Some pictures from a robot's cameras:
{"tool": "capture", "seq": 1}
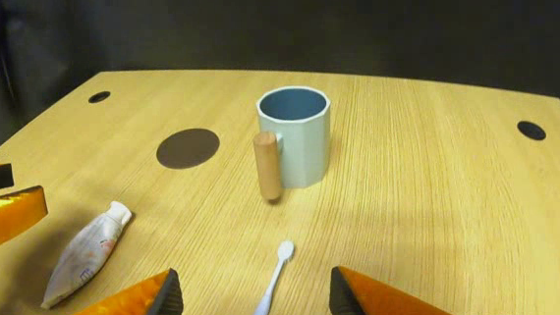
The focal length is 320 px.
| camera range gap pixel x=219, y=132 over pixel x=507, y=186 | 13.4 centimeters |
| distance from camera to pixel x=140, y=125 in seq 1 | 48.2 centimeters |
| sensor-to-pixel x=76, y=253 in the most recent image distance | 23.9 centimeters |
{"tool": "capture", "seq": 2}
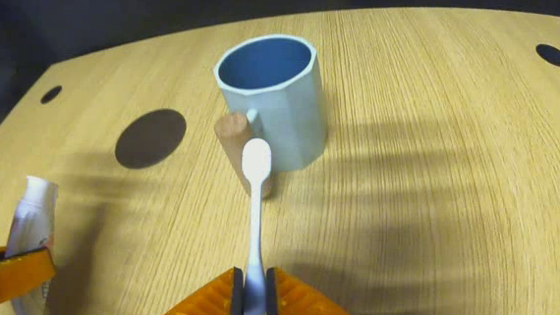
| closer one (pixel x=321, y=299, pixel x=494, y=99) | pixel x=321, y=299 |
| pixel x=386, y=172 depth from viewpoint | 24.4 centimeters |
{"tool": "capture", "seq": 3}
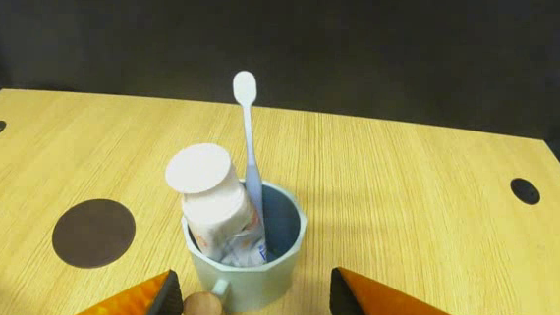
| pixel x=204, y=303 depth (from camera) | 14.1 centimeters |
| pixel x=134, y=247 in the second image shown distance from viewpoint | 23.8 centimeters |
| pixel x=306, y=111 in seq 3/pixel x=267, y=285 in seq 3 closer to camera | pixel x=267, y=285 in seq 3 |
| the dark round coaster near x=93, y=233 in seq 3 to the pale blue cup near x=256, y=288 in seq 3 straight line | 17.9 centimeters |
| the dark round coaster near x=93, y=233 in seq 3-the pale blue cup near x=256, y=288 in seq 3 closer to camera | the pale blue cup |
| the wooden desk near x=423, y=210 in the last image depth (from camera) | 31.2 centimeters |
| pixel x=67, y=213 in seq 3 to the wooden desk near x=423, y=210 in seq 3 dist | 37.6 centimeters |
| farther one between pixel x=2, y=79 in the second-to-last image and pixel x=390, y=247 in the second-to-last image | pixel x=2, y=79 in the second-to-last image |
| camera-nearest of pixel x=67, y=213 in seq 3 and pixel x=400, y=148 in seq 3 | pixel x=67, y=213 in seq 3 |
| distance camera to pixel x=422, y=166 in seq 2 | 24.0 centimeters |
